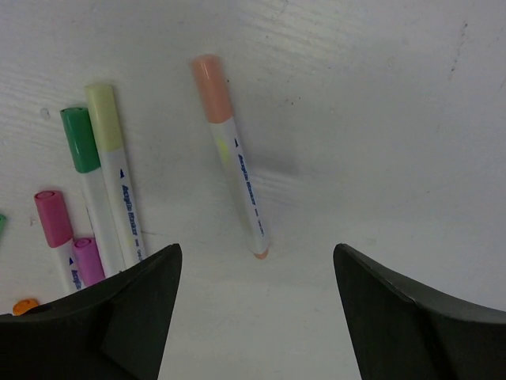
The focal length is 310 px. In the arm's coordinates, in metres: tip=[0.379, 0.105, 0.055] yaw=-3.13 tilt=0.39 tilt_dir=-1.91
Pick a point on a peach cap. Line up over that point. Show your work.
Peach cap: pixel (208, 73)
Where the gripper would land: (248, 195)
Gap right in the picture ≈ -0.018 m
Gap up in the picture ≈ 0.067 m
Picture right, in the arm's axes = (cos(yaw), sin(yaw)) = (cos(-3.13), sin(-3.13)) = (-1.000, -0.012)
Picture up, in the arm's axes = (-sin(yaw), cos(yaw)) = (0.012, -1.000)
Move = gap right · picture right + gap up · picture up = -0.018 · (-1.000, -0.012) + 0.067 · (0.012, -1.000) = (0.019, -0.067) m
Target = tip + move = (0.379, 0.105) + (0.019, -0.067) = (0.398, 0.038) m
Distance to move = √(0.019² + (-0.067)²) = 0.070 m
Lined up before moving (within 0.02 m)? 0.070 ≥ 0.02, so no
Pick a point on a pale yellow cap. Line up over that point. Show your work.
Pale yellow cap: pixel (100, 102)
Where the gripper would land: (248, 195)
Gap right in the picture ≈ -0.069 m
Gap up in the picture ≈ 0.056 m
Picture right, in the arm's axes = (cos(yaw), sin(yaw)) = (cos(-3.13), sin(-3.13)) = (-1.000, -0.012)
Picture up, in the arm's axes = (-sin(yaw), cos(yaw)) = (0.012, -1.000)
Move = gap right · picture right + gap up · picture up = -0.069 · (-1.000, -0.012) + 0.056 · (0.012, -1.000) = (0.070, -0.055) m
Target = tip + move = (0.379, 0.105) + (0.070, -0.055) = (0.449, 0.050) m
Distance to move = √(0.070² + (-0.055)²) = 0.089 m
Lined up before moving (within 0.02 m)? 0.089 ≥ 0.02, so no
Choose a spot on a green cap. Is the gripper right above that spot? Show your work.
Green cap: pixel (76, 118)
Where the gripper would land: (248, 195)
Gap right in the picture ≈ -0.081 m
Gap up in the picture ≈ 0.049 m
Picture right, in the arm's axes = (cos(yaw), sin(yaw)) = (cos(-3.13), sin(-3.13)) = (-1.000, -0.012)
Picture up, in the arm's axes = (-sin(yaw), cos(yaw)) = (0.012, -1.000)
Move = gap right · picture right + gap up · picture up = -0.081 · (-1.000, -0.012) + 0.049 · (0.012, -1.000) = (0.082, -0.048) m
Target = tip + move = (0.379, 0.105) + (0.082, -0.048) = (0.461, 0.057) m
Distance to move = √(0.082² + (-0.048)²) = 0.095 m
Lined up (within 0.02 m)? 0.095 ≥ 0.02, so no
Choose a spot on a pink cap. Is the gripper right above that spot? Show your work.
Pink cap: pixel (50, 202)
Where the gripper would land: (248, 195)
Gap right in the picture ≈ -0.107 m
Gap up in the picture ≈ 0.005 m, ignoring height (the point only appears below the landing spot because of the viewpoint)
Picture right, in the arm's axes = (cos(yaw), sin(yaw)) = (cos(-3.13), sin(-3.13)) = (-1.000, -0.012)
Picture up, in the arm's axes = (-sin(yaw), cos(yaw)) = (0.012, -1.000)
Move = gap right · picture right + gap up · picture up = -0.107 · (-1.000, -0.012) + 0.005 · (0.012, -1.000) = (0.107, -0.004) m
Target = tip + move = (0.379, 0.105) + (0.107, -0.004) = (0.486, 0.101) m
Distance to move = √(0.107² + (-0.004)²) = 0.107 m
Lined up (within 0.02 m)? 0.107 ≥ 0.02, so no
